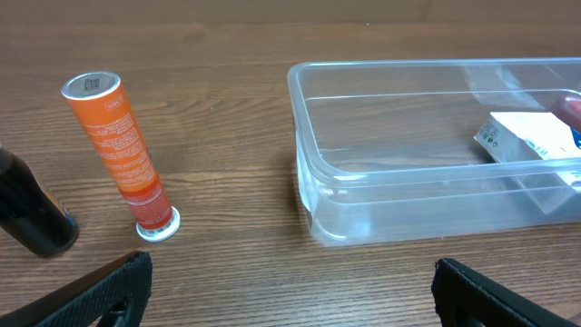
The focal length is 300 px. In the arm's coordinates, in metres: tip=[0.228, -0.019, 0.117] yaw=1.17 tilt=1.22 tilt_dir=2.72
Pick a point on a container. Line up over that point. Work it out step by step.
Container: at (402, 182)
Spot straight below the gripper: below the image
Error right in the image: about 0.072 m
Error up in the image: about 0.076 m
Image right, in the arm's axes = (cos(yaw), sin(yaw)) = (cos(1.17), sin(1.17)) = (0.390, 0.921)
Image up, in the arm's axes = (-sin(yaw), cos(yaw)) = (-0.921, 0.390)
Move = error right * image right + error up * image up = 0.072 * (0.390, 0.921) + 0.076 * (-0.921, 0.390) = (-0.042, 0.096) m
Goal = tip + move = (0.228, -0.019) + (-0.042, 0.096) = (0.186, 0.077) m
Length of the move = sqrt((-0.042)^2 + 0.096^2) = 0.105 m
Lined up before moving (within 0.02 m)? 0.105 >= 0.02, so no
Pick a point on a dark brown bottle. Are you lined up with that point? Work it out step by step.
Dark brown bottle: at (37, 222)
Spot straight below the gripper: below the image
Error right in the image: about -0.169 m
Error up in the image: about 0.069 m
Image right, in the arm's axes = (cos(yaw), sin(yaw)) = (cos(1.17), sin(1.17)) = (0.390, 0.921)
Image up, in the arm's axes = (-sin(yaw), cos(yaw)) = (-0.921, 0.390)
Move = error right * image right + error up * image up = -0.169 * (0.390, 0.921) + 0.069 * (-0.921, 0.390) = (-0.129, -0.129) m
Goal = tip + move = (0.228, -0.019) + (-0.129, -0.129) = (0.099, -0.148) m
Length of the move = sqrt((-0.129)^2 + (-0.129)^2) = 0.182 m
Lined up (within 0.02 m)? 0.182 >= 0.02, so no
